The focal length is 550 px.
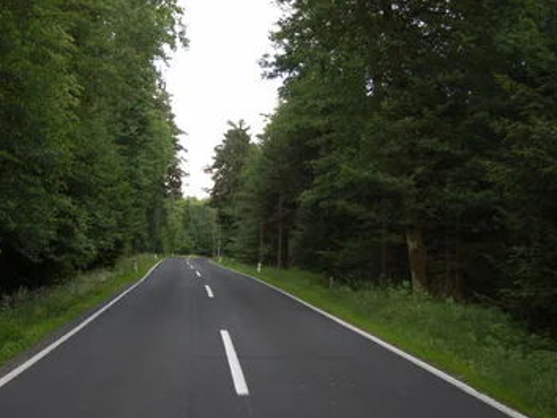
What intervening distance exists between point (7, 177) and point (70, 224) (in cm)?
571

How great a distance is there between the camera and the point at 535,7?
13.2 m

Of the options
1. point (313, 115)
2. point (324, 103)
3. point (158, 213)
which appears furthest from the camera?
point (158, 213)

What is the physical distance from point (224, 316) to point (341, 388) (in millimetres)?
6806

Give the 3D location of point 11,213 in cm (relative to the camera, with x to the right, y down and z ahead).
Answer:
(-610, 11, 1222)

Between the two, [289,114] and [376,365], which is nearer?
[376,365]

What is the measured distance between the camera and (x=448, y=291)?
64.4 feet

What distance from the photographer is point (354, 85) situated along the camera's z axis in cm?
1691

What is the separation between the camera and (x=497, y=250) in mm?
17692

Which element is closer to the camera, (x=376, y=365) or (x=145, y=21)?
(x=376, y=365)

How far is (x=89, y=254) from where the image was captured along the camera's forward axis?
2092cm

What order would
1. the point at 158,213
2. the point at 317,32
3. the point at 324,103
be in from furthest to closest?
the point at 158,213 → the point at 324,103 → the point at 317,32

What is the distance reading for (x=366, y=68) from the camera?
1609 centimetres

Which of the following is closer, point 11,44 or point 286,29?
point 11,44

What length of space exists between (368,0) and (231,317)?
920 centimetres

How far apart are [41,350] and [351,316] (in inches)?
287

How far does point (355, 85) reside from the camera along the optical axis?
16.9 meters

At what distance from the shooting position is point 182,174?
63.1 m

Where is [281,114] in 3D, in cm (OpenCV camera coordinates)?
(11, -470, 2798)

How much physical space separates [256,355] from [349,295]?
8364 millimetres

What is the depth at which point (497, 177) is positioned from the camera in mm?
10449

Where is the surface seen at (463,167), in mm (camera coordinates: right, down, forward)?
(4986, -1093, 15586)

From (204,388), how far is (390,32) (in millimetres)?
11553
